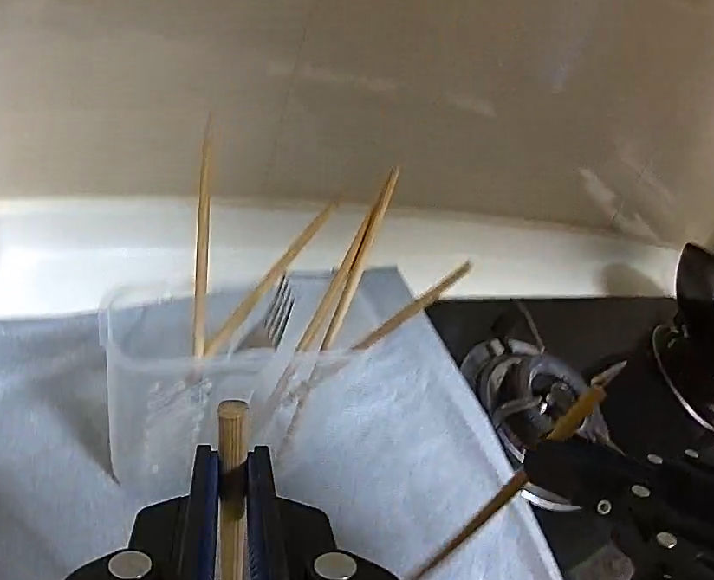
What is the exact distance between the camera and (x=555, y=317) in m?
0.68

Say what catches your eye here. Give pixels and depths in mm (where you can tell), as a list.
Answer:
- grey mat (52, 406): 344 mm
- wooden chopstick (231, 562)
- fork (277, 311): 303 mm
- clear plastic holder (147, 406)

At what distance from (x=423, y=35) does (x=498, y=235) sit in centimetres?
31.1

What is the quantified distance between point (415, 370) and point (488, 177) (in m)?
0.29

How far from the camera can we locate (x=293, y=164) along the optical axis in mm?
518

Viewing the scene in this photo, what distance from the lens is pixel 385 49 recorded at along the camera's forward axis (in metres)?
0.46

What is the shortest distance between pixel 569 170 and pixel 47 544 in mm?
724

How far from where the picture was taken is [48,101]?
366 mm

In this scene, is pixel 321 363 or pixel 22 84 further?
pixel 22 84

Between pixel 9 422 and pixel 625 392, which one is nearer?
pixel 9 422

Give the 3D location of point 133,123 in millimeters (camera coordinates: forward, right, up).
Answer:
(417, -187, 149)

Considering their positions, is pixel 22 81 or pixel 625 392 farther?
pixel 625 392

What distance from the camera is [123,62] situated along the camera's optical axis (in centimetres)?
37.4

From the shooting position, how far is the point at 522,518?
378mm

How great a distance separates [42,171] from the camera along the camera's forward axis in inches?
16.08

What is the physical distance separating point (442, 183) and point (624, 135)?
1.019 ft

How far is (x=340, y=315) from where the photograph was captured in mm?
316

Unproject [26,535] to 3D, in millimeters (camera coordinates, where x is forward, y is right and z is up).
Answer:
(270, -208, -161)
